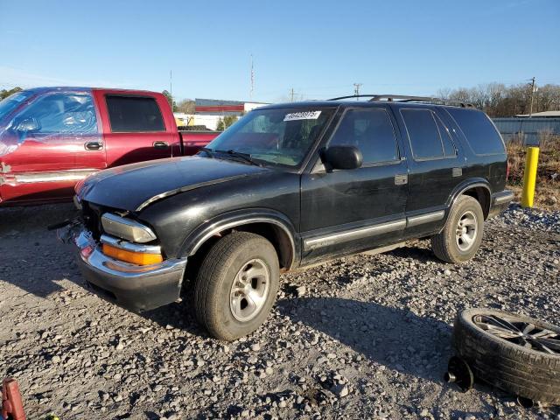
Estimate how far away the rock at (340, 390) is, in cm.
273.4
